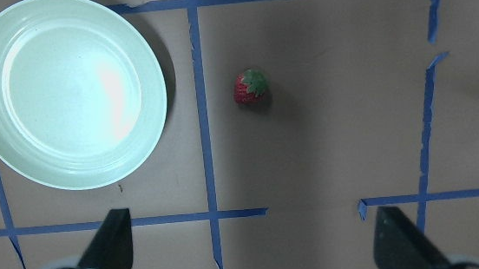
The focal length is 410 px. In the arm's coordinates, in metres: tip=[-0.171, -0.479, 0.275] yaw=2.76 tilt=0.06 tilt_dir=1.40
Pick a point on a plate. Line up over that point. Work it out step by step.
Plate: at (66, 88)
Going straight down, the gripper lands at: (236, 93)
Error right in the picture ≈ -0.174 m
Error up in the picture ≈ 0.004 m
Picture right, in the arm's axes = (cos(yaw), sin(yaw)) = (cos(2.76), sin(2.76)) = (-0.928, 0.372)
Picture up, in the arm's axes = (-sin(yaw), cos(yaw)) = (-0.372, -0.928)
Move = error right × picture right + error up × picture up = -0.174 × (-0.928, 0.372) + 0.004 × (-0.372, -0.928) = (0.160, -0.068) m
Goal = tip + move = (-0.171, -0.479) + (0.160, -0.068) = (-0.011, -0.547) m
Distance to move = √(0.160² + (-0.068)²) = 0.174 m
Lined up before moving (within 0.02 m)? 0.174 ≥ 0.02, so no
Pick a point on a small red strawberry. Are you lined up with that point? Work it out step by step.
Small red strawberry: at (252, 84)
Going straight down, the gripper lands at: (236, 93)
Error right in the picture ≈ 0.015 m
Error up in the picture ≈ 0.008 m
Picture right, in the arm's axes = (cos(yaw), sin(yaw)) = (cos(2.76), sin(2.76)) = (-0.928, 0.372)
Picture up, in the arm's axes = (-sin(yaw), cos(yaw)) = (-0.372, -0.928)
Move = error right × picture right + error up × picture up = 0.015 × (-0.928, 0.372) + 0.008 × (-0.372, -0.928) = (-0.017, -0.002) m
Goal = tip + move = (-0.171, -0.479) + (-0.017, -0.002) = (-0.188, -0.481) m
Distance to move = √((-0.017)² + (-0.002)²) = 0.017 m
Lined up (within 0.02 m)? 0.017 < 0.02, so yes
